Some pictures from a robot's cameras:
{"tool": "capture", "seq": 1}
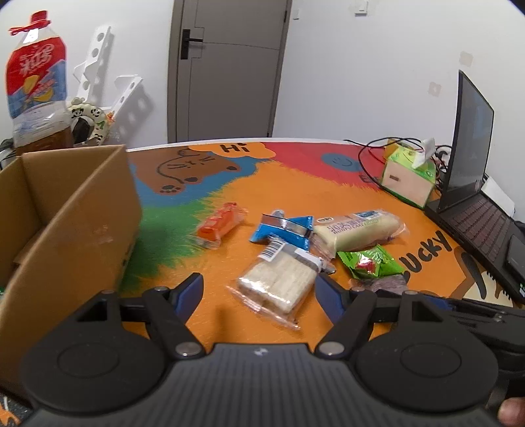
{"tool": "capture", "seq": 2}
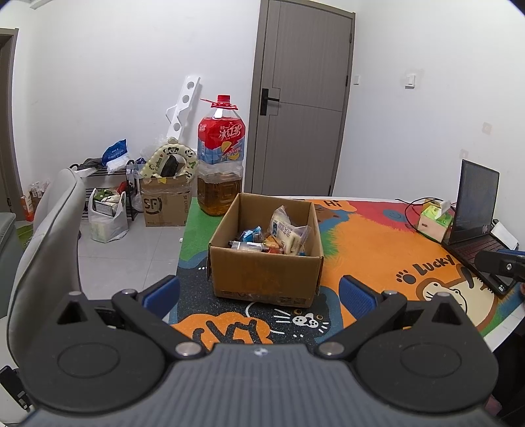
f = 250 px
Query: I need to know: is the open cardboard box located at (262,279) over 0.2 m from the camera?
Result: yes
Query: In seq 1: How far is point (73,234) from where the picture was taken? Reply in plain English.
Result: Point (73,234) appears at a camera distance of 0.11 m.
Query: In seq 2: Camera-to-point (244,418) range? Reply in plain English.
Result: The distance between the lens and point (244,418) is 0.04 m.
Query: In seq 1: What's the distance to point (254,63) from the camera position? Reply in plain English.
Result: The scene depth at point (254,63) is 1.61 m.
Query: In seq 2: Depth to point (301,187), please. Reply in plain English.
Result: Point (301,187) is at a depth of 2.32 m.
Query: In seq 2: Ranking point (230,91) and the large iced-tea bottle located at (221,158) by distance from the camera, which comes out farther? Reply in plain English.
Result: Looking at point (230,91) and the large iced-tea bottle located at (221,158), the one further back is point (230,91).
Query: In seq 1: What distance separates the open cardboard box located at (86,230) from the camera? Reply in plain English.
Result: The open cardboard box located at (86,230) lies at roughly 0.12 m from the camera.
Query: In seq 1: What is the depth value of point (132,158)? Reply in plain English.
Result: Point (132,158) has a depth from the camera of 0.39 m.
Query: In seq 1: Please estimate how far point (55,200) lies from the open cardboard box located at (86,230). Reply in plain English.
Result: Point (55,200) and the open cardboard box located at (86,230) sit about 0.14 m from each other.
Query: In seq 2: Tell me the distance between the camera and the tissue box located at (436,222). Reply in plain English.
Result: The estimated depth of the tissue box located at (436,222) from the camera is 0.57 m.
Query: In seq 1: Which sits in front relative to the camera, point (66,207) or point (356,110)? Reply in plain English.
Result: Looking at point (66,207) and point (356,110), what sits nearer the lens is point (66,207).
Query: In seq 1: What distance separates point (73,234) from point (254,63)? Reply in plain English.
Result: The Euclidean distance from point (73,234) to point (254,63) measures 1.93 m.
